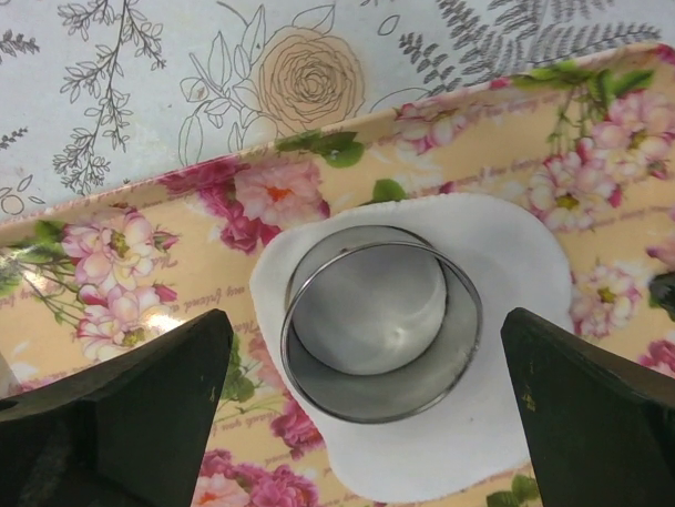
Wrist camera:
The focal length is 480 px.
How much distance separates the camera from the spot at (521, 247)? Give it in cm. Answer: 19.1
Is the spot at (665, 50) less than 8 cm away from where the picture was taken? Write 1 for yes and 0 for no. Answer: 0
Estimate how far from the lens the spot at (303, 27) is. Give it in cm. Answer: 17.2
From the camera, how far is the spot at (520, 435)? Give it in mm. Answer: 217
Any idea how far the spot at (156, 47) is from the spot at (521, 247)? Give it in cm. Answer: 15.5
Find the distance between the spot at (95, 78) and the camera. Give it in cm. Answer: 17.1
